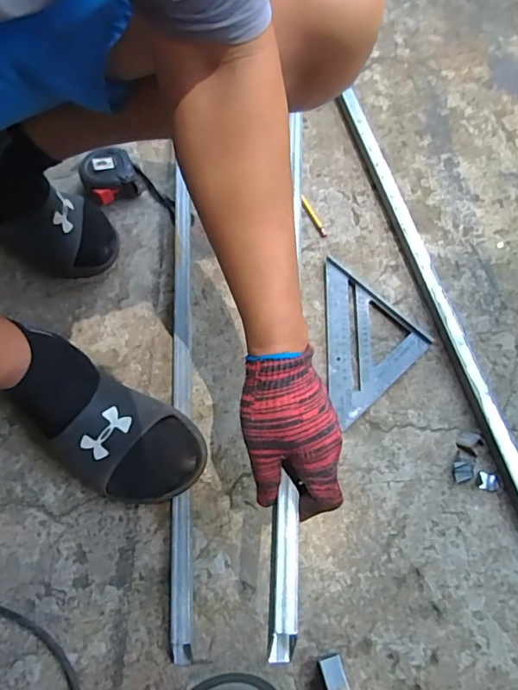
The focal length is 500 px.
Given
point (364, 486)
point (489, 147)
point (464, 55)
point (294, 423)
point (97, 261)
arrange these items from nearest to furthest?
point (294, 423), point (364, 486), point (97, 261), point (489, 147), point (464, 55)

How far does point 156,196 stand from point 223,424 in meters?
0.362

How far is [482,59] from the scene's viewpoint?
0.845m

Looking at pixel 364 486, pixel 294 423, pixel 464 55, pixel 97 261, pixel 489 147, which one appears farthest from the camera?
pixel 464 55

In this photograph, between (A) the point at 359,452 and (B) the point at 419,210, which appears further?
(B) the point at 419,210

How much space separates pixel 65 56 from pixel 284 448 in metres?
0.365

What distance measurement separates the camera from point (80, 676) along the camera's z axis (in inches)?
19.20

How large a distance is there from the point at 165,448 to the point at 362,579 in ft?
0.802

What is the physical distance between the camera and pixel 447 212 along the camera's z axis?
71.7 centimetres

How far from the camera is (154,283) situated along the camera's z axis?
0.681 meters

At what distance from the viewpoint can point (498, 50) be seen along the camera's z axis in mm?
857

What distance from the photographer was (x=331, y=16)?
39.2 cm

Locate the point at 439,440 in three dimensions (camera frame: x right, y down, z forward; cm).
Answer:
(20.8, 11.0, 57.8)

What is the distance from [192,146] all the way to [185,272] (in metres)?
0.297

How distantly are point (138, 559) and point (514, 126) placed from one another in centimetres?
81.6

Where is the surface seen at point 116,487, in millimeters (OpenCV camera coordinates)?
(-149, 149, 526)

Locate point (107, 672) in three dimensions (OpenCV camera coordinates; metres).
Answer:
(-0.148, 0.319, 0.490)

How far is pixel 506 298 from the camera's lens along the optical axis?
0.653 metres

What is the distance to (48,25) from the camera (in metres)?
0.398

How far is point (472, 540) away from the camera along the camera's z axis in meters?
0.531

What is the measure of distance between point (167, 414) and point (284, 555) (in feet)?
0.667

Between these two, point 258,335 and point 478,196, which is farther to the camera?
point 478,196

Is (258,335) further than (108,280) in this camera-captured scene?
No
